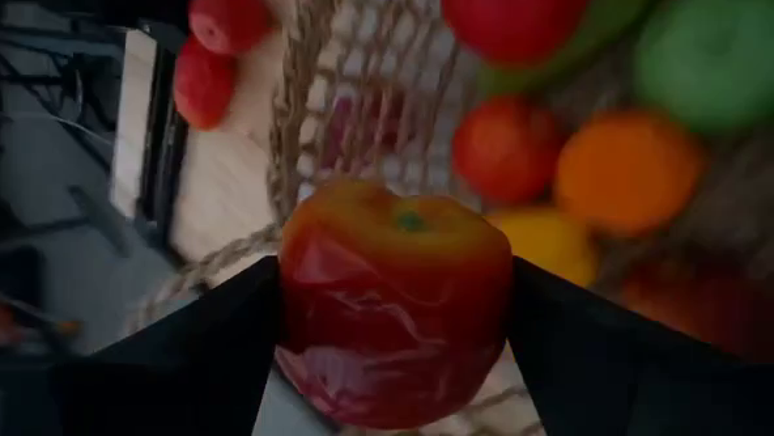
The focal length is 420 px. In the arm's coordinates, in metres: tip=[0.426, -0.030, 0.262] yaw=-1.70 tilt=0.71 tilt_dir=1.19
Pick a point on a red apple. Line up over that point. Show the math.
Red apple: pixel (394, 297)
Where the gripper would land: (398, 278)
Error right in the image ≈ 0.015 m
Error up in the image ≈ 0.006 m, after correcting for the viewing angle (in raw pixels, the point is below the landing spot)
Image right, in the arm's axes = (cos(yaw), sin(yaw)) = (cos(-1.70), sin(-1.70)) = (-0.129, -0.992)
Image up, in the arm's axes = (-sin(yaw), cos(yaw)) = (0.992, -0.129)
Move = error right * image right + error up * image up = 0.015 * (-0.129, -0.992) + 0.006 * (0.992, -0.129) = (0.004, -0.016) m
Target = tip + move = (0.426, -0.030) + (0.004, -0.016) = (0.430, -0.046) m
Distance to move = sqrt(0.004^2 + (-0.016)^2) = 0.016 m
Lined up already (within 0.02 m)? 0.016 < 0.02, so yes
